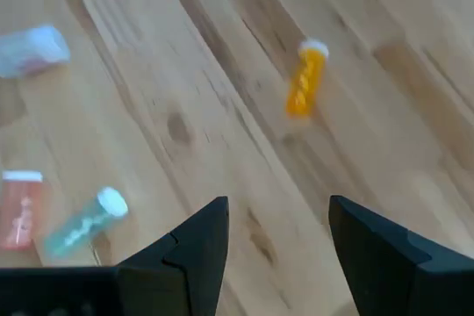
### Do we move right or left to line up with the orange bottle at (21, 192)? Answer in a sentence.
In the photo, the orange bottle at (21, 192) is found to the left of the gripper.

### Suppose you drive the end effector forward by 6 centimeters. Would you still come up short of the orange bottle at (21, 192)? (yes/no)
Yes

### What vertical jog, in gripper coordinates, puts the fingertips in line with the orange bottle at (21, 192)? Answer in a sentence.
The gripper's vertical error to the orange bottle at (21, 192), expressed in its own frame, is 5.8 centimeters down.

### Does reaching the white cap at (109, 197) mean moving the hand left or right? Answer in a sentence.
To grasp the white cap at (109, 197), the jaws have to slide left.

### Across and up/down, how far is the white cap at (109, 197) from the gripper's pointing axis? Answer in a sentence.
The alignment correction needed for the white cap at (109, 197) in gripper coordinates is 13.5 centimeters left and 5.8 centimeters down.

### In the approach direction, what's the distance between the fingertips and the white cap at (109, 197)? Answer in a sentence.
Measured along the approach axis, the fingertips are short of the white cap at (109, 197) by 11.5 centimeters.

